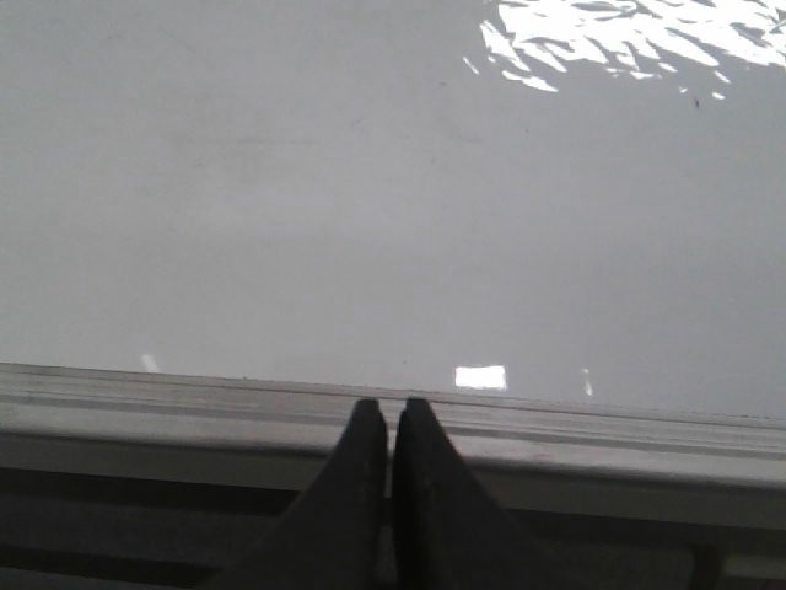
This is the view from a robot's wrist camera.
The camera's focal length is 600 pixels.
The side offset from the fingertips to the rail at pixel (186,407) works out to 6.1 cm to the left.
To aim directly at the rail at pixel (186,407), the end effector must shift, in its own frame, down.
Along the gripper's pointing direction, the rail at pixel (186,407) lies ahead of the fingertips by 5.9 cm.
